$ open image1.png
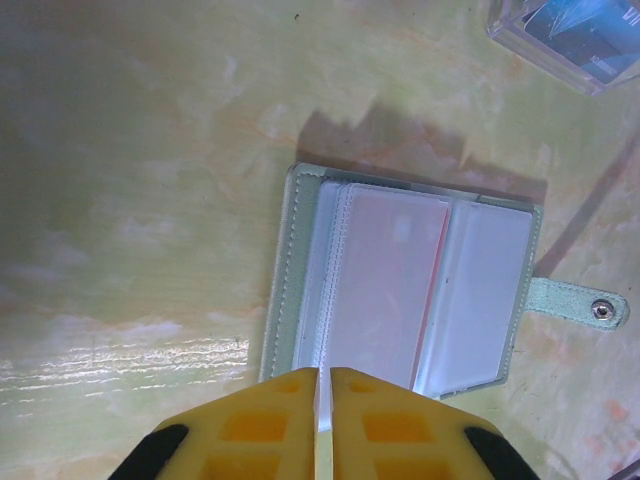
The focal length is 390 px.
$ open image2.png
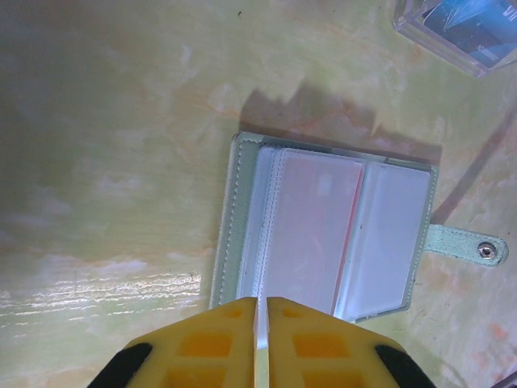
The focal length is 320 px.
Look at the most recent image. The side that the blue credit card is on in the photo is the right.
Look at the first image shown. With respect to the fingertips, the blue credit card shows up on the right side of the frame.
